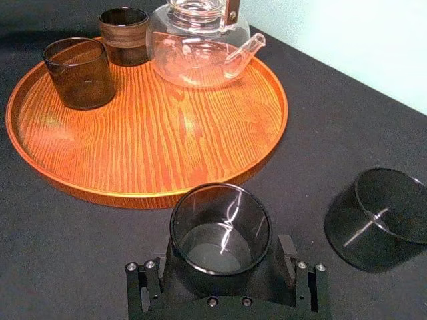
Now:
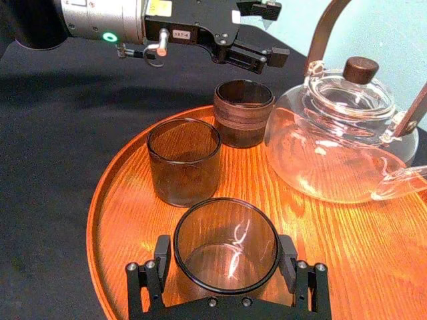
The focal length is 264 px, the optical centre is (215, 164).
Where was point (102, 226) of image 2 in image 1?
[23, 132]
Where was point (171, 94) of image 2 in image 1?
[62, 33]
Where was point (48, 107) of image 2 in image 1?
out of view
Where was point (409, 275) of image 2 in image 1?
[251, 118]
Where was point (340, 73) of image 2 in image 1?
out of view
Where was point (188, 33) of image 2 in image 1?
out of view
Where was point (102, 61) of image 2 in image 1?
out of view
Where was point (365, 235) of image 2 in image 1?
[225, 103]
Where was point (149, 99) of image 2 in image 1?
[40, 39]
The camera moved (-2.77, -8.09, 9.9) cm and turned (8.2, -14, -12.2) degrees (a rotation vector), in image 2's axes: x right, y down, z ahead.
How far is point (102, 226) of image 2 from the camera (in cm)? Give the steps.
Match in image 1: (23, 132)
Lens distortion: small
Corrected for the turn = (23, 132) rotated by (-8.2, 14, 12.2) degrees = (115, 143)
Shift in y = 143 − 226 = -83 px
Pixels from centre = 143 − 164 = -21 px
Depth = (focal length × move down − pixels from centre × move ahead) ÷ shift = (264 × (-8.09) − (-21) × 9.9) ÷ (-83) = (-2135.76 − (-207.9)) ÷ (-83) = -1927.86 ÷ (-83) = 23.2 cm
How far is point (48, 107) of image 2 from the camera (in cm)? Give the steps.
Match in image 1: out of view, so can't triangulate
Depth by eye ≈ 37.8 cm
